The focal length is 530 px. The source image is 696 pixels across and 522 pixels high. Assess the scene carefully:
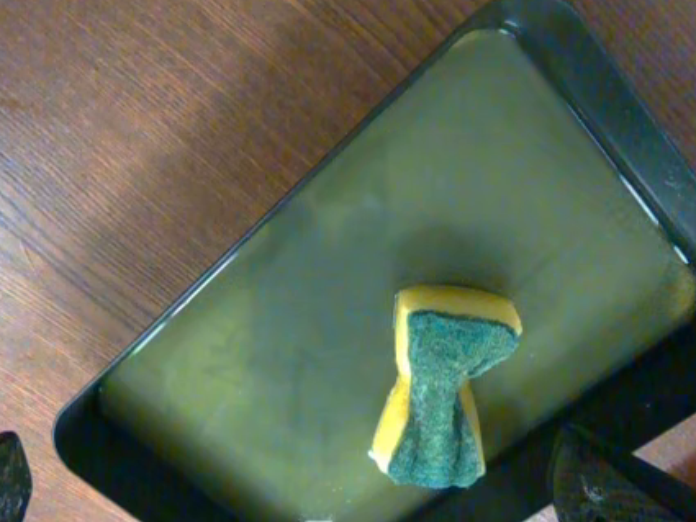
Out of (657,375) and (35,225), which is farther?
(657,375)

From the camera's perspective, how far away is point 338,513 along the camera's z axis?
294 mm

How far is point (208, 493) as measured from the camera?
0.934ft

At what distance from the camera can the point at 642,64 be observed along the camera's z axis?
230 millimetres

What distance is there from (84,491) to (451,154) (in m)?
0.265

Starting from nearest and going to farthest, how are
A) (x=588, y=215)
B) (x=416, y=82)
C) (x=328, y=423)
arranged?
(x=416, y=82)
(x=588, y=215)
(x=328, y=423)

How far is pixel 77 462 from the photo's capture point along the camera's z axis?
233mm

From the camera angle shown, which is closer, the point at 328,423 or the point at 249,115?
the point at 249,115

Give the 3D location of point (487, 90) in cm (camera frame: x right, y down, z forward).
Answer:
(5.6, -7.0, 22.6)

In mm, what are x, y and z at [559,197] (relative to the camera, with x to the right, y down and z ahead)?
(91, -28, 243)

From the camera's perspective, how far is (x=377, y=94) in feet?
0.739

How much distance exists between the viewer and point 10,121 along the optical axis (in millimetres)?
216

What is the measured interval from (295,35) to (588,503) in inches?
7.54

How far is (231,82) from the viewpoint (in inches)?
8.61

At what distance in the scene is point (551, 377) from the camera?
27.3 centimetres

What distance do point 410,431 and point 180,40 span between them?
0.657ft

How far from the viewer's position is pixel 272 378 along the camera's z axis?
262 millimetres

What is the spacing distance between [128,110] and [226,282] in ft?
0.283

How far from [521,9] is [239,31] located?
4.22 inches

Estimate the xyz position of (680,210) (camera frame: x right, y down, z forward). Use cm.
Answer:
(13.7, -2.1, 23.6)

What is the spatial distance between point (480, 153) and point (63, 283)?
0.200 metres

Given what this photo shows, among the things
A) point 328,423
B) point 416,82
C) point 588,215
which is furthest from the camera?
point 328,423

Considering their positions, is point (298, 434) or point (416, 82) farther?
point (298, 434)
